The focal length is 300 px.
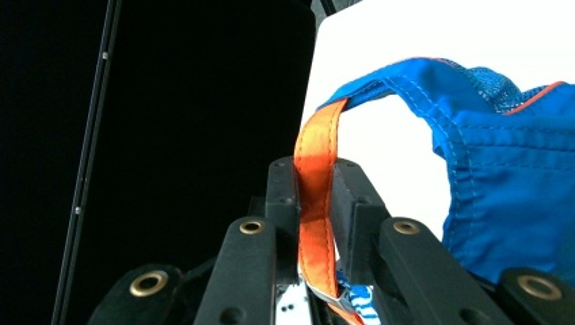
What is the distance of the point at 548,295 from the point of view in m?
0.054

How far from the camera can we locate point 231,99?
1.225 m

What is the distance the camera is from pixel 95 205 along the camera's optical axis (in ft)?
3.299

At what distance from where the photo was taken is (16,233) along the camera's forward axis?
0.903m

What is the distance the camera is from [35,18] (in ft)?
2.833

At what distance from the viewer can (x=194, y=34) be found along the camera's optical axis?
111.7cm

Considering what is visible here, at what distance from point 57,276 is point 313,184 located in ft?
3.993

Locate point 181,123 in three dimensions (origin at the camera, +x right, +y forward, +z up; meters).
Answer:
(-0.406, 1.129, 0.148)

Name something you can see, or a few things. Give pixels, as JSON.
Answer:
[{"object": "blue cap", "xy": [501, 176]}]

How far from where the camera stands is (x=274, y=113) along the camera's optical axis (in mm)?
1349

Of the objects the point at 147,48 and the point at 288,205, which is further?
the point at 147,48

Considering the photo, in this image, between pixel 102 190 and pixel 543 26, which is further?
pixel 102 190

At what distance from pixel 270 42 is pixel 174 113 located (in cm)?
52.5

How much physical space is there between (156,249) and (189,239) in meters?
0.127

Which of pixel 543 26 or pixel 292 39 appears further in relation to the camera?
pixel 292 39

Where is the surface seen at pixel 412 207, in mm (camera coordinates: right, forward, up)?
(176, 410, -64)

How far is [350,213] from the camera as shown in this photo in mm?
80

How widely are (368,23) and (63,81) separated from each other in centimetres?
93.0
